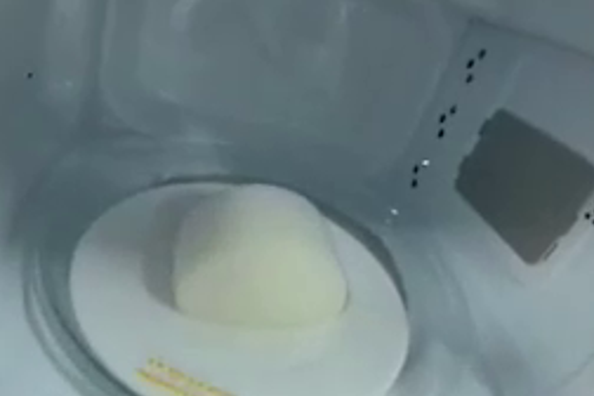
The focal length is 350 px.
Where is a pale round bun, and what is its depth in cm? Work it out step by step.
Position in the image: (253, 255)
Edges: (175, 256), (335, 256)
Span in the image = 335 - 175 = 160 px
Actual span: about 6.7 cm
Distance = focal length * actual span / span in the image = 350 * 6.7 / 160 = 14.7 cm
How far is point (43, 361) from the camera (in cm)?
10.8
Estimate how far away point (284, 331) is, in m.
0.139
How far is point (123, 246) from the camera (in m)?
0.150
